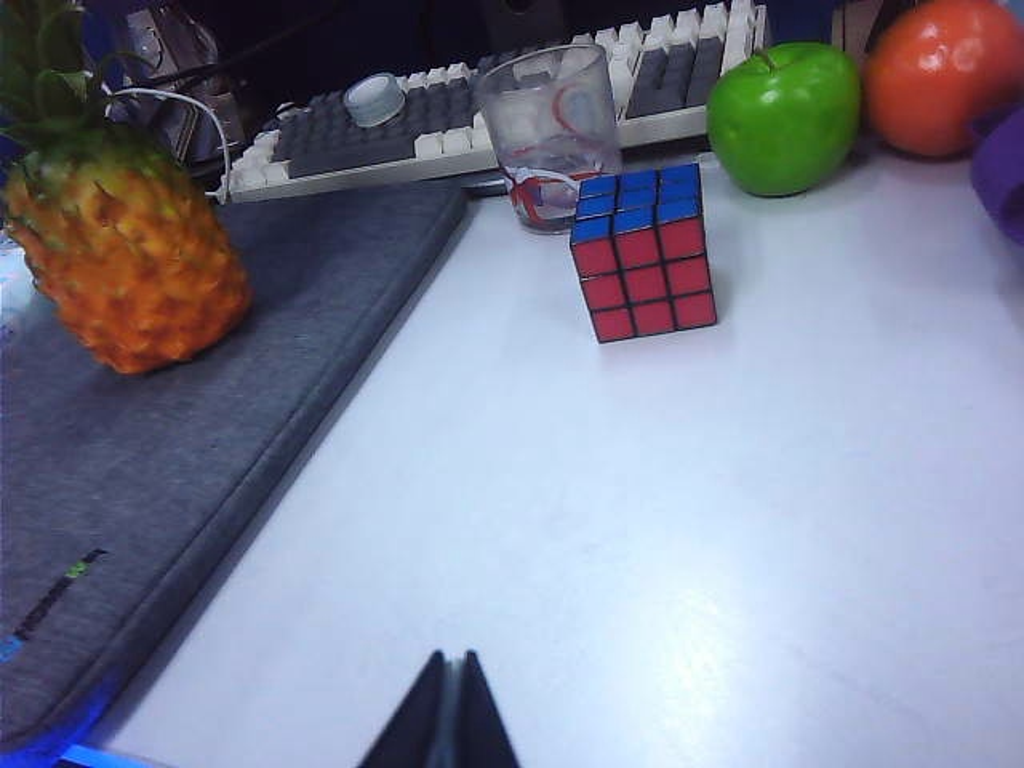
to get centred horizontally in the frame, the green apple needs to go left.
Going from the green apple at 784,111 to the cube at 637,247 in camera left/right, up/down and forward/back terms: 86 millimeters left, 82 millimeters down and 59 millimeters back.
